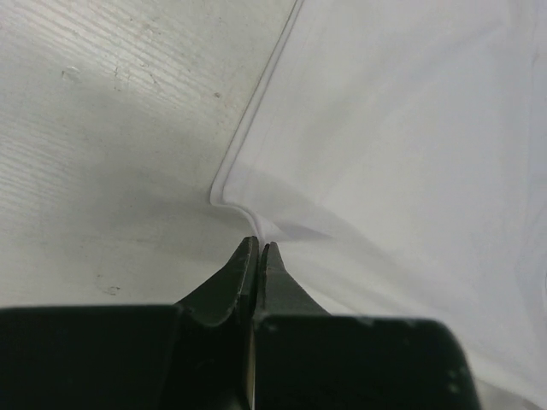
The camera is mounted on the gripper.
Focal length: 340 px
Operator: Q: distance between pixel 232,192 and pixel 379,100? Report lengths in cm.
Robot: 12.6 cm
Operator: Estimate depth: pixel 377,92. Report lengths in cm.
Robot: 23.7 cm
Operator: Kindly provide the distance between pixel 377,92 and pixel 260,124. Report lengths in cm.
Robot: 9.3 cm
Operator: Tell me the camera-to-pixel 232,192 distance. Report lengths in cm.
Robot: 21.4 cm
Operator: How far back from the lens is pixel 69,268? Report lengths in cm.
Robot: 18.5 cm
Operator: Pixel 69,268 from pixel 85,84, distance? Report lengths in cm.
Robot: 9.9 cm
